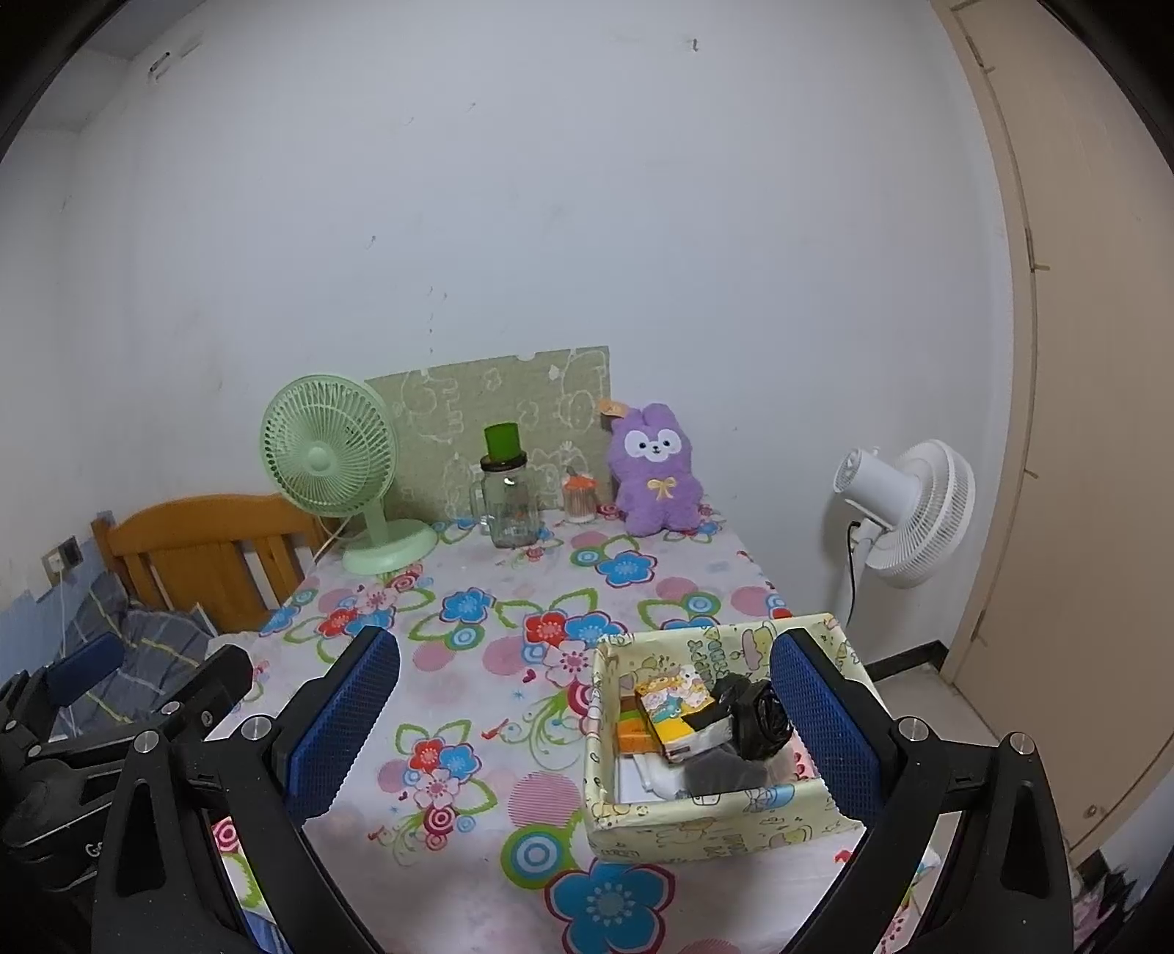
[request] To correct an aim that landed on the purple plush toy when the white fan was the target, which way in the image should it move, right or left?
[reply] right
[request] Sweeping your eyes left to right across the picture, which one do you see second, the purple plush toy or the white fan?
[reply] the white fan
